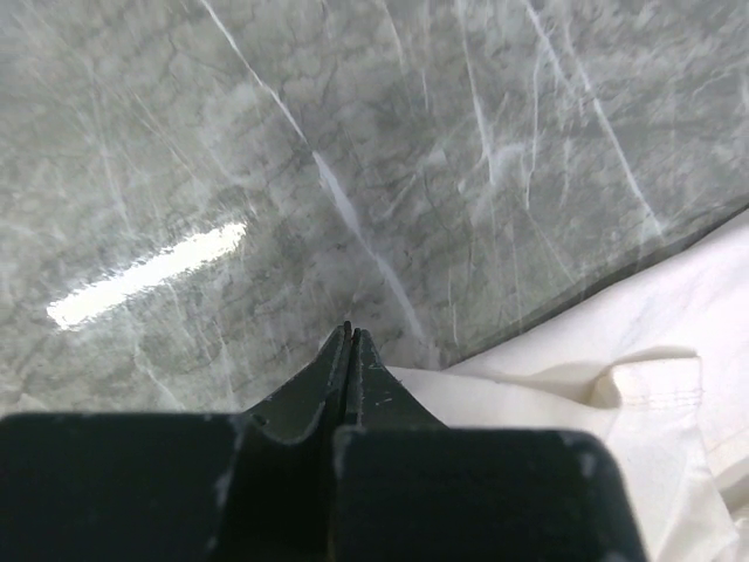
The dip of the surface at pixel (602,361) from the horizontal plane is 1°.
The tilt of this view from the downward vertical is 15°.
